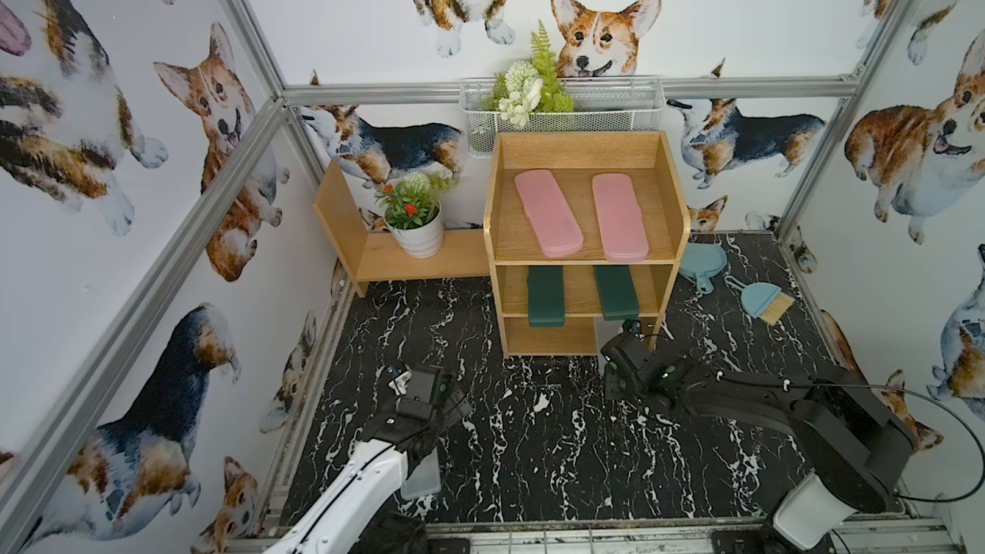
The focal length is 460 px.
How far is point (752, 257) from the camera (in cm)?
120.4
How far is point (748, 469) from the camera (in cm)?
85.4
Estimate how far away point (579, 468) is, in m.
0.856
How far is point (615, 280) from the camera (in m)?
0.901
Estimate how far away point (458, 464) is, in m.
0.858
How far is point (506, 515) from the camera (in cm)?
80.6
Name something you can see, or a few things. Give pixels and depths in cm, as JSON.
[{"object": "aluminium frame rails", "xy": [774, 542], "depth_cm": 66.5}, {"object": "red flower plant white pot", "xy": [413, 212], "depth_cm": 99.2}, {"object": "low wooden corner shelf", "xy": [370, 256], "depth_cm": 111.7}]
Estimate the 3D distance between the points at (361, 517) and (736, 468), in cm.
66.4
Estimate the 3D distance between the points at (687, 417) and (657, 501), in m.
0.258
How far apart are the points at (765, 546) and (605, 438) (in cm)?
31.4
